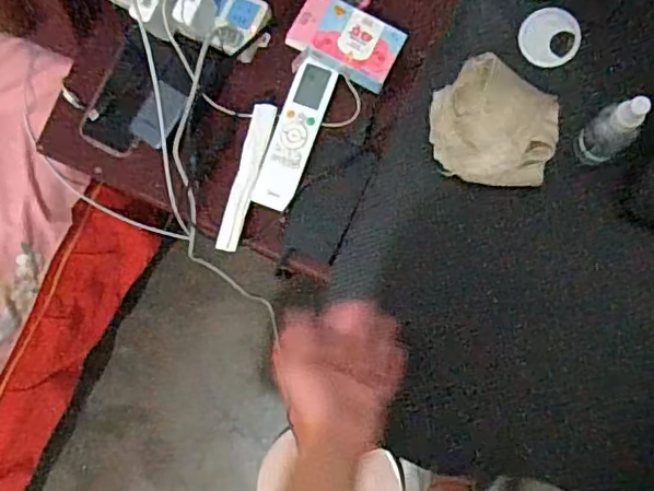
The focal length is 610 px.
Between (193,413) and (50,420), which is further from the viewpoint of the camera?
(193,413)

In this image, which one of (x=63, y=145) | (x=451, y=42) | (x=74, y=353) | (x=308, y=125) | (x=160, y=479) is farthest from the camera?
(x=160, y=479)

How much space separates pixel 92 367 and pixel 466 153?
1042mm

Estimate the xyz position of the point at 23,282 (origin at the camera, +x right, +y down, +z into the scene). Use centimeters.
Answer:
(-45.4, 5.6, 92.1)

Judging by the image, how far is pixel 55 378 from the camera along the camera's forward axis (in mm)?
1113

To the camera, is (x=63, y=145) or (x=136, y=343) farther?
(x=136, y=343)

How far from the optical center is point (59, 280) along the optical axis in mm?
997

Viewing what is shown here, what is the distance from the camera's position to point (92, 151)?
79.8 cm

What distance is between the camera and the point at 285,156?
72.7cm

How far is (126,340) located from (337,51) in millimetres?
900

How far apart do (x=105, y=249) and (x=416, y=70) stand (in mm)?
641

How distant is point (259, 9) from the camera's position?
2.388 feet

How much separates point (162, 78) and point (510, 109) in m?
0.401

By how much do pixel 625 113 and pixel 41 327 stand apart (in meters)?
0.906

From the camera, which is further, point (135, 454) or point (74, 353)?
point (135, 454)

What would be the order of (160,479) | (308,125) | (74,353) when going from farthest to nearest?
1. (160,479)
2. (74,353)
3. (308,125)

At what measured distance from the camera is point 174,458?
130.5cm

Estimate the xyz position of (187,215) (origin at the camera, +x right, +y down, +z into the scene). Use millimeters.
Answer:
(-171, -36, 754)

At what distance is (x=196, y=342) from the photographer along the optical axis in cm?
137.2

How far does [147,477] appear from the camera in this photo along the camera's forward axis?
1314 mm

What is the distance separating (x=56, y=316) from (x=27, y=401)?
0.553 ft

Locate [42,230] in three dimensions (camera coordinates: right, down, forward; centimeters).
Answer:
(-42.1, -2.2, 91.1)

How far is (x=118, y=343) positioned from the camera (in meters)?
1.338
